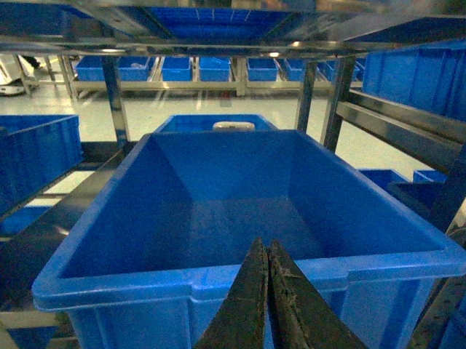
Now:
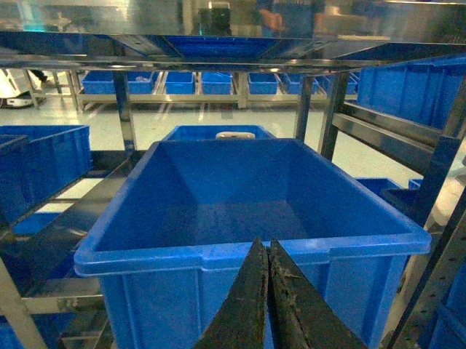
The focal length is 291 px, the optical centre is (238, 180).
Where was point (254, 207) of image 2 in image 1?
[254, 204]
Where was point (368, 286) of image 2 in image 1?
[390, 311]
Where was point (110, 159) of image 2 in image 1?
[102, 150]
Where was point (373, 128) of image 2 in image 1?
[382, 118]
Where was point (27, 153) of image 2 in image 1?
[6, 147]
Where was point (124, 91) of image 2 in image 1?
[115, 78]
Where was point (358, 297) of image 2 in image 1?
[377, 322]
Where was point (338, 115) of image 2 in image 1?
[342, 103]
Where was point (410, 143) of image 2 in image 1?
[424, 135]
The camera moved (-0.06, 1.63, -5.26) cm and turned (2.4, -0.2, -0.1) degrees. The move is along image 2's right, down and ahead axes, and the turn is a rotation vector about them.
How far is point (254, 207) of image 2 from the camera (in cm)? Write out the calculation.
Match in image 1: (254, 204)
Lens distortion: small
Corrected for the turn = (254, 204) rotated by (-2.4, 0.2, 0.1) degrees = (255, 216)
Parallax in y = 216 - 207 = 9 px, too small to triangulate
Estimated depth ≈ 73.7 cm
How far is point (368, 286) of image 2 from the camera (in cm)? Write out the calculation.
Match in image 1: (390, 311)
Lens distortion: small
Corrected for the turn = (390, 311) rotated by (-2.4, 0.2, 0.1) degrees = (394, 326)
Parallax in y = 326 - 286 = 40 px
Pixels from centre = 326 - 180 = 146 px
Depth = (focal length · move down - pixels from centre · move ahead) / parallax = (291 · 1.63 - 146 · (-5.26)) / 40 = (474.33 - (-767.96)) / 40 = 1242.29 / 40 = 31.1 cm
